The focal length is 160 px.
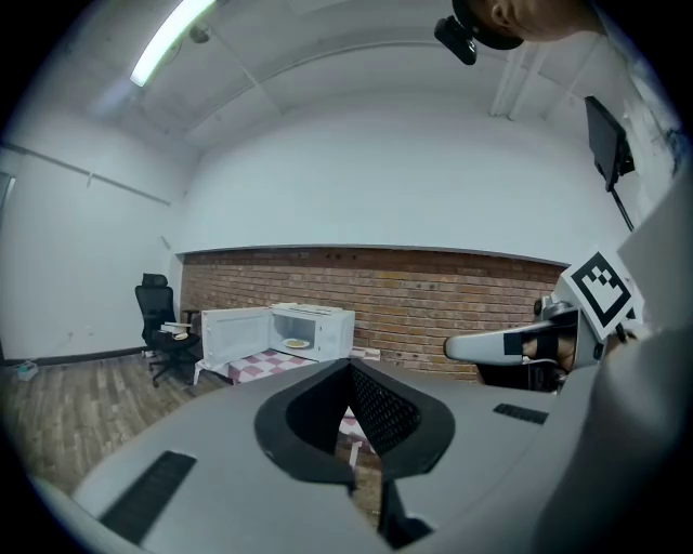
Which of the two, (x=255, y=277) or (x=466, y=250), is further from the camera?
(x=255, y=277)

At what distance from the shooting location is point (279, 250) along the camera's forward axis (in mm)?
1310

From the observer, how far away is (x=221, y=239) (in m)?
1.355

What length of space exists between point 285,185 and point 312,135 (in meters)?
0.545

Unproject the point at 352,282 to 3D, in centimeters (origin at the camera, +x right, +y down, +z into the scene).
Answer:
(3.9, 5.3, 112.2)

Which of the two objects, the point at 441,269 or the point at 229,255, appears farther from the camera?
the point at 229,255

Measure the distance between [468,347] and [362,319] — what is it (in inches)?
38.61

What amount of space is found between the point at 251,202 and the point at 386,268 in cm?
129.2

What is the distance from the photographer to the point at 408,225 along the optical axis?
919 millimetres

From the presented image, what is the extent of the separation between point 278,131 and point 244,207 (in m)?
0.909

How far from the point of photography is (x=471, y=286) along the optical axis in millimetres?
911

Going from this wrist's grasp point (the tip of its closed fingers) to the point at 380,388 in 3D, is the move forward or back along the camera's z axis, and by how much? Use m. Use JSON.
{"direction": "back", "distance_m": 0.039}

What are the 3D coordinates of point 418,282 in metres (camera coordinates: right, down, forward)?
(0.465, 0.049, 1.007)

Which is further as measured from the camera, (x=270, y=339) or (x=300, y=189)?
(x=300, y=189)

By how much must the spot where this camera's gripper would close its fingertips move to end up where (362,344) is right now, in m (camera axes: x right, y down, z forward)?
(0.097, 0.420, 0.950)

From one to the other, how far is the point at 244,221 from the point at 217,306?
98.5 cm

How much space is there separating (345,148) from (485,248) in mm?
1193

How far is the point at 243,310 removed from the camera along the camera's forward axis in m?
0.697

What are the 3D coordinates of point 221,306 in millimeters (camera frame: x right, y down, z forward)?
(-1326, 333, 1466)

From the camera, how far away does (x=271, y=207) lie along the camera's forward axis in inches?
47.55

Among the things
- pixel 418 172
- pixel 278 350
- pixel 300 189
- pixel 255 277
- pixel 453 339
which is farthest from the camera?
pixel 255 277

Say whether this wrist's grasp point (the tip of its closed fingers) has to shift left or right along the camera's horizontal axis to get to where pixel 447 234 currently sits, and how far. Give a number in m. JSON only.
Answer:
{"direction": "right", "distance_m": 0.586}

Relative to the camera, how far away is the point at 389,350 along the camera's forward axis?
101.1cm

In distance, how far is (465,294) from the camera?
91.9 cm

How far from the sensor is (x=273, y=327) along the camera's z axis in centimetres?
86.5

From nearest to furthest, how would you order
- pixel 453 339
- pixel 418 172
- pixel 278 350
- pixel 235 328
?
pixel 453 339
pixel 235 328
pixel 278 350
pixel 418 172

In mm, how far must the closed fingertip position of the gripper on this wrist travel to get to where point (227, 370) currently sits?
846
